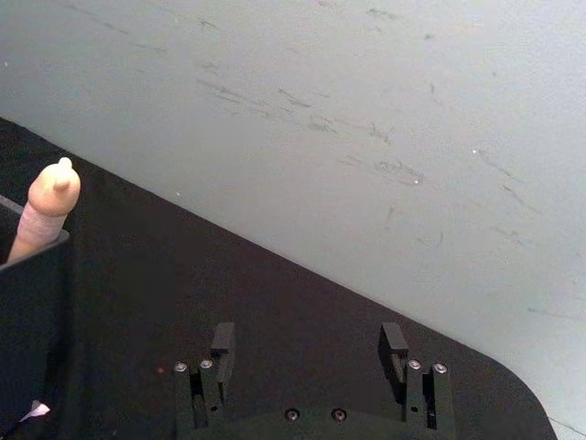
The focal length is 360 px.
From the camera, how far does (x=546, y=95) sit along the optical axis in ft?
1.074

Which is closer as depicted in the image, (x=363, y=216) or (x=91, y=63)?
(x=363, y=216)

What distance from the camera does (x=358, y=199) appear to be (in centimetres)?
41.1

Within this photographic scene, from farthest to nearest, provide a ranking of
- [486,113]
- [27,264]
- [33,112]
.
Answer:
[33,112] → [486,113] → [27,264]

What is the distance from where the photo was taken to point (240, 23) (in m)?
0.379

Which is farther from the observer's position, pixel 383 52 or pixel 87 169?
pixel 87 169

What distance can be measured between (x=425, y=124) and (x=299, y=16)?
0.167m

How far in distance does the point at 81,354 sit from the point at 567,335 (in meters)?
0.485

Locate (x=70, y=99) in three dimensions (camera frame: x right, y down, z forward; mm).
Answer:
(-291, -159, 472)

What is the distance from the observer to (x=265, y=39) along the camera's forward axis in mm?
377

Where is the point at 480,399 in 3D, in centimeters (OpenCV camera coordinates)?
(19.0, 18.0, 35.9)

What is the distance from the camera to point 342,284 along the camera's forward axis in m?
0.455

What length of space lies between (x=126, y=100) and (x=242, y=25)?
178 millimetres

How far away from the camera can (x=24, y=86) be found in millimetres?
485

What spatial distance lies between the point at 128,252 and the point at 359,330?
25.2cm

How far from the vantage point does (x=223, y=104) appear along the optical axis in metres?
0.415

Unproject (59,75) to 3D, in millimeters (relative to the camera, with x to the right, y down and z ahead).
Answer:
(-301, -188, 464)

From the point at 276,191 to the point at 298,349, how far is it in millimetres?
187

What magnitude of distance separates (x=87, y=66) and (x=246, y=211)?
0.884 feet

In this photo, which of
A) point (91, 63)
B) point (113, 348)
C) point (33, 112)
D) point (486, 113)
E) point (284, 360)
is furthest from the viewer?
point (33, 112)

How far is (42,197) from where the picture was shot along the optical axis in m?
0.143

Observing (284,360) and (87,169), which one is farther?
(87,169)

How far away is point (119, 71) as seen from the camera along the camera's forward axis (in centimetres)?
43.7
